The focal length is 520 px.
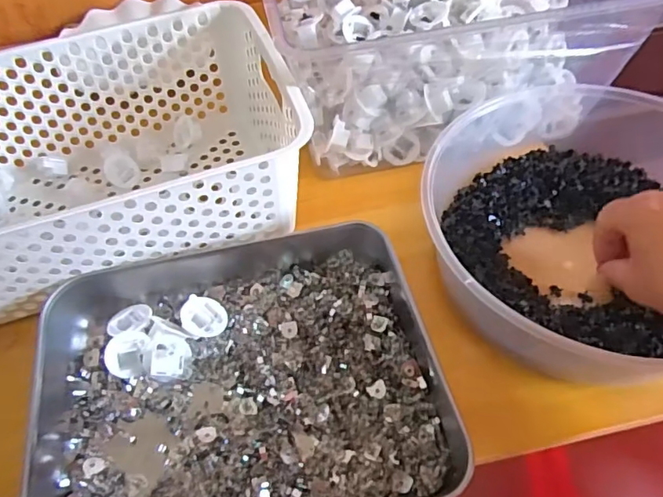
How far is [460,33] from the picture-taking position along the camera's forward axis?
0.452 metres

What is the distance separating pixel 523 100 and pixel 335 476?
0.360 meters

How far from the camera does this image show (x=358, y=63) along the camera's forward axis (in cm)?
44.9

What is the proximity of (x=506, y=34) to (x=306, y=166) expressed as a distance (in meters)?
0.207

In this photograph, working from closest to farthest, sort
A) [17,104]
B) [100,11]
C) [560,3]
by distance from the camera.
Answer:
[17,104] < [560,3] < [100,11]

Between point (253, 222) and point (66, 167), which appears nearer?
point (253, 222)

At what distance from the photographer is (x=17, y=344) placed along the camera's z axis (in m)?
0.410

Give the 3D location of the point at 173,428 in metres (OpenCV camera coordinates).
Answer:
(-0.107, 0.121, 0.344)

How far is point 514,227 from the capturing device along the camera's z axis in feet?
1.432

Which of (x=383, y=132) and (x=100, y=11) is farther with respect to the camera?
(x=100, y=11)

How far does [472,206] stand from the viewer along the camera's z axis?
436mm

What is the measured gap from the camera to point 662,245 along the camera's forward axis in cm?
30.6

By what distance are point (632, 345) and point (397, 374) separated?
155 millimetres

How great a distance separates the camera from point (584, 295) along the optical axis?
403mm

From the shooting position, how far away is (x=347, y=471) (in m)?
0.322

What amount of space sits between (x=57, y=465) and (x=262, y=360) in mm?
144

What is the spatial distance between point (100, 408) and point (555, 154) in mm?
410

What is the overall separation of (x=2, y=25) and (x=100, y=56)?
0.289 metres

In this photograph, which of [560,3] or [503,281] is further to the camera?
[560,3]

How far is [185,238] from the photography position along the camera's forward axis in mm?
378

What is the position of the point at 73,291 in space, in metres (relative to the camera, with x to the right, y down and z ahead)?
(-0.188, 0.031, 0.368)

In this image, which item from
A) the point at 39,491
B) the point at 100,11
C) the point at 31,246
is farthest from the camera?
the point at 100,11

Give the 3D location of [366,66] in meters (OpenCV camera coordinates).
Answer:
(0.028, -0.154, 0.447)
